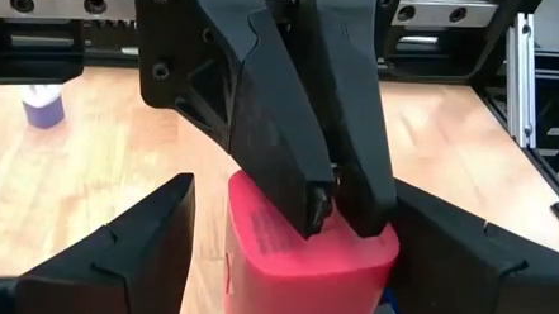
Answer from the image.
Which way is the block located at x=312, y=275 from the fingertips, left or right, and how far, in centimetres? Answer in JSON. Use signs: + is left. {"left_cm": -0.4}
